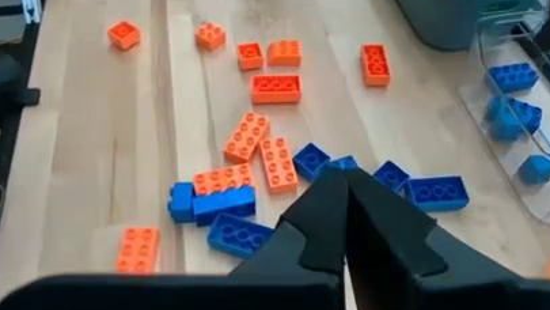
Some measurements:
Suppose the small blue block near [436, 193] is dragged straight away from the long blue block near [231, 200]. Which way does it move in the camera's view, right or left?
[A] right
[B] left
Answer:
A
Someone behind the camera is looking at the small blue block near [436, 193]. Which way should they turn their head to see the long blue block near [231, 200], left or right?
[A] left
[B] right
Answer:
A
